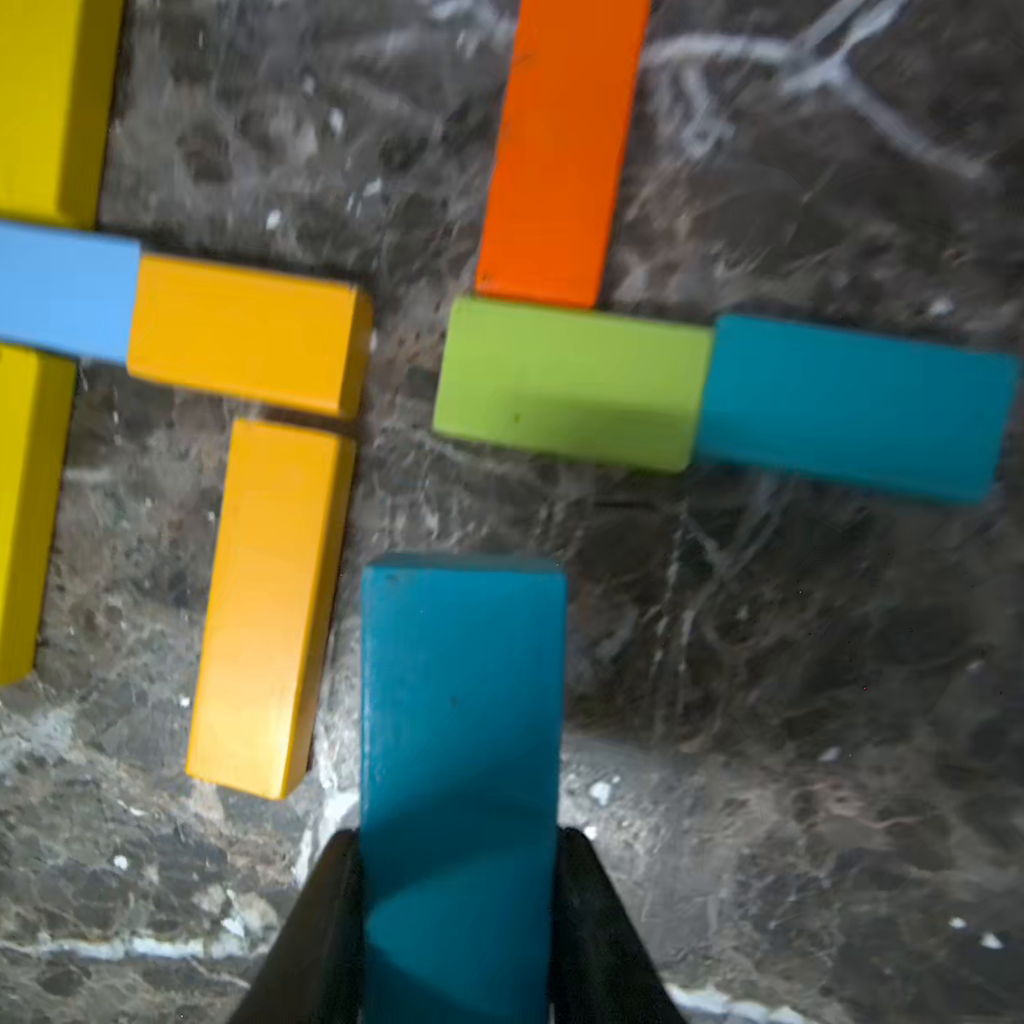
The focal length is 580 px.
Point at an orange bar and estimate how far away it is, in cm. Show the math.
Position in the image: (556, 150)
Endpoints: (498, 136), (625, 157)
Size in pixels = √((625 − 498)² + (157 − 136)²) = 129 px
True size ≈ 2.9 cm
Depth = focal length × true size / size in pixels = 580 × 2.9 / 129 = 13.0 cm
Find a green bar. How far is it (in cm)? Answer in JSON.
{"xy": [570, 382], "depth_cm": 13.4}
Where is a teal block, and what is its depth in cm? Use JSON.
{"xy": [460, 690], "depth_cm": 8.2}
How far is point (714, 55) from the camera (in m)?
0.139
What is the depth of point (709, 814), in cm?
14.8
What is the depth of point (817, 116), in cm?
13.6
